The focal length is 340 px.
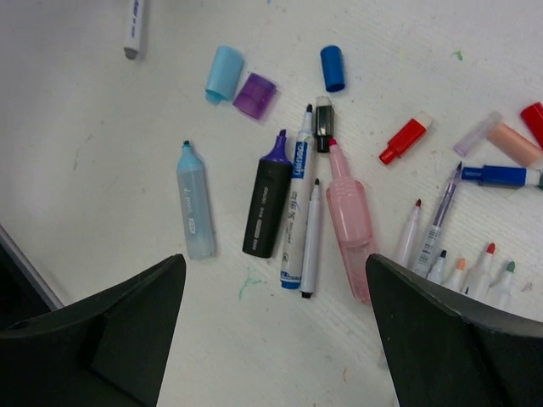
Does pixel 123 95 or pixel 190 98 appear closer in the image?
pixel 190 98

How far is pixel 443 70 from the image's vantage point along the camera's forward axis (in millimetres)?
229

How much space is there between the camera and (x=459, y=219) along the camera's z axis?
0.218 metres

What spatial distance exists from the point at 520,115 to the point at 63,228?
0.407 metres

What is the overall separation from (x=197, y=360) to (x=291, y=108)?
220 millimetres

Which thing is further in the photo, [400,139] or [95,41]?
[95,41]

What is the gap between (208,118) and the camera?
11.49 inches

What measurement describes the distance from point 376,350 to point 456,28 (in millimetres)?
230

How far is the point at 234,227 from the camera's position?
0.898 ft

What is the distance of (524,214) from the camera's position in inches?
8.09

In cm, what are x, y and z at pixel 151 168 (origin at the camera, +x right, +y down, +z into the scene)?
(-11.8, -3.8, 30.9)

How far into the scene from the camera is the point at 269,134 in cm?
27.0

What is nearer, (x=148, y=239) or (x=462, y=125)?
(x=462, y=125)

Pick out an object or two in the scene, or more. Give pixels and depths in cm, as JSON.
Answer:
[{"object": "light blue highlighter", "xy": [195, 208], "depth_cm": 27.4}, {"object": "pink highlighter", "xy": [349, 215], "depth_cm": 22.8}, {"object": "purple cap", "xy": [254, 93], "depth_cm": 26.3}, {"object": "pen caps", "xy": [333, 68], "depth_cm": 24.4}, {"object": "small black cap", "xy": [323, 119], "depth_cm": 24.3}, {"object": "red cap", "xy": [405, 140], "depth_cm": 22.3}]

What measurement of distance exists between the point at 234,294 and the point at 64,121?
0.269m

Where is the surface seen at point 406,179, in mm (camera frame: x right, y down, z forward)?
(89, -20, 231)

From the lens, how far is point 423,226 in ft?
0.738

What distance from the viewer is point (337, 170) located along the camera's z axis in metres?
0.240
